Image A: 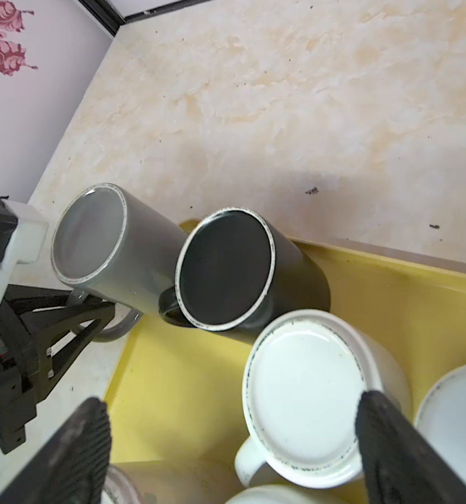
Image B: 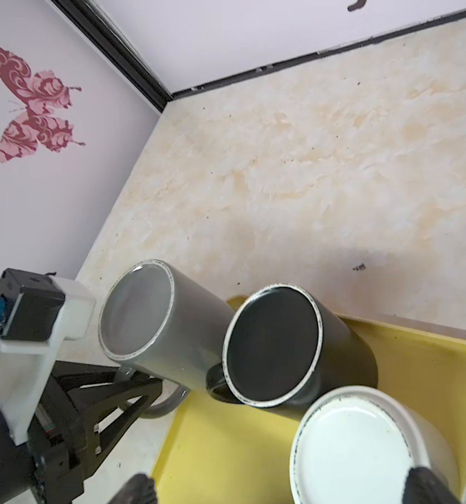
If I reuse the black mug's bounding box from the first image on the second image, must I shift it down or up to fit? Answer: down
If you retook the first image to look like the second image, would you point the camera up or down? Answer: up
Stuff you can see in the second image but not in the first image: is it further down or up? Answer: up
